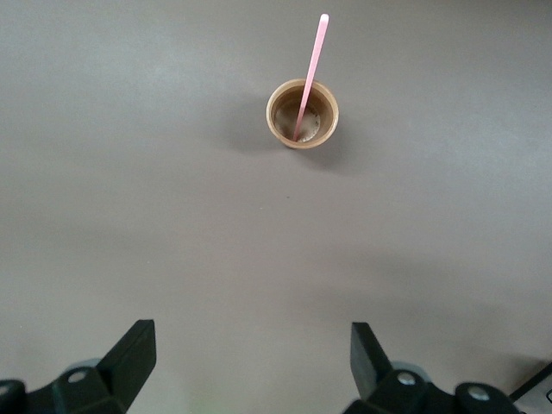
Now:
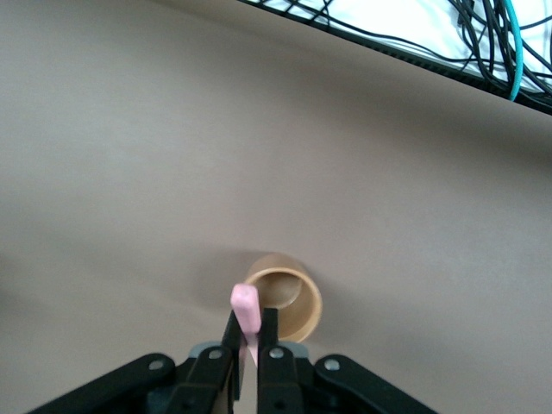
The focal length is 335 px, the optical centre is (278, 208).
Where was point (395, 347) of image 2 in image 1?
[421, 168]
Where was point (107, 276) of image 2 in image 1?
[168, 130]
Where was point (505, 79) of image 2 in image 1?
out of view
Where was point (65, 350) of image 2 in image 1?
[144, 196]
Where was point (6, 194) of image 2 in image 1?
[72, 67]
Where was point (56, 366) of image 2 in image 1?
[139, 209]
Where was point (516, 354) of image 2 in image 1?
[529, 165]
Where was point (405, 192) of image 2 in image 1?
[426, 23]
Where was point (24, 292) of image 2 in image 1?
[103, 151]
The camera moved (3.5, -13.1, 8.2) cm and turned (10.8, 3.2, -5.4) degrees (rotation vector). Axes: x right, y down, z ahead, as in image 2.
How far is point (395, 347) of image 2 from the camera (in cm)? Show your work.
In image 1: (421, 168)
Lens distortion: small
With the camera's turn undone = (421, 168) rotated by (-10.8, -3.2, 5.4) degrees = (399, 244)
Shift in y = 244 - 347 = -103 px
Pixels from centre = 244 - 208 = 36 px
Depth = (focal length * move down - pixels from centre * move ahead) / shift = (335 * (-13.1) - 36 * 8.2) / (-103) = (-4388.5 - 295.2) / (-103) = -4683.7 / (-103) = 45.5 cm
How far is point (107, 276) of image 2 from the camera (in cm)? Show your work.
In image 1: (168, 130)
Lens distortion: small
With the camera's turn undone = (168, 130) rotated by (-10.8, -3.2, 5.4) degrees = (155, 183)
Shift in y = 183 - 276 = -93 px
Pixels from centre = 183 - 208 = -25 px
Depth = (focal length * move down - pixels from centre * move ahead) / shift = (335 * (-13.1) - (-25) * 8.2) / (-93) = (-4388.5 - (-205)) / (-93) = -4183.5 / (-93) = 45.0 cm
